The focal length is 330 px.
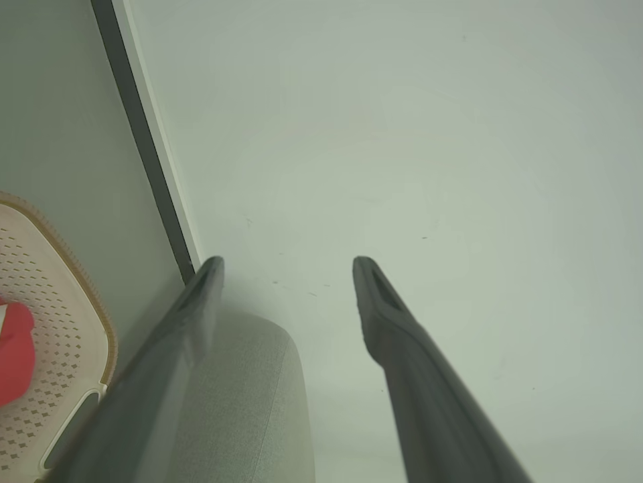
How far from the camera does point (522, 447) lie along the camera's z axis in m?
1.033

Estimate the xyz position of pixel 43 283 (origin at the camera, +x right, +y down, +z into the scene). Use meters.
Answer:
(-0.317, 0.047, 0.330)

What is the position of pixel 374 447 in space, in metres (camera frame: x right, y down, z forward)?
(0.190, 0.726, 1.120)

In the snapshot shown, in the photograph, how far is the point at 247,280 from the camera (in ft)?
2.560

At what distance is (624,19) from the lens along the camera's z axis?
0.499 m

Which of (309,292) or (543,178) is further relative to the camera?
(309,292)

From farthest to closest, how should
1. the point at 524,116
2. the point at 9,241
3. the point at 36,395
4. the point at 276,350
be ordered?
the point at 276,350, the point at 524,116, the point at 36,395, the point at 9,241

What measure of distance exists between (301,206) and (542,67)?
0.458 m

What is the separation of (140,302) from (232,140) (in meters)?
0.413

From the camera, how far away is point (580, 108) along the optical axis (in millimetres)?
565

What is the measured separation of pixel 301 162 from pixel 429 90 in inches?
9.71

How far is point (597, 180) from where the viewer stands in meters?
0.622

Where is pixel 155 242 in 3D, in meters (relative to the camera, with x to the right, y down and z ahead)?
(-0.400, 0.001, 0.745)

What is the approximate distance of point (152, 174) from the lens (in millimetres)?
648

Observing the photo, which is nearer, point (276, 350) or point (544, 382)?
point (276, 350)

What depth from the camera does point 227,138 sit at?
2.005 ft

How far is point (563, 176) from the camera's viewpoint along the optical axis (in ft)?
2.044

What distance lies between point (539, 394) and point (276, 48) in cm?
107.4

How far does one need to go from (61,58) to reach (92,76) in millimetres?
67

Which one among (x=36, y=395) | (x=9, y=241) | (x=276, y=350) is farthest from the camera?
(x=276, y=350)

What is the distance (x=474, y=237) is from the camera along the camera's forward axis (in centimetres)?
69.7

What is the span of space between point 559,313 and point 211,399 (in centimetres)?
78.4

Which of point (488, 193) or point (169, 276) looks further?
point (169, 276)
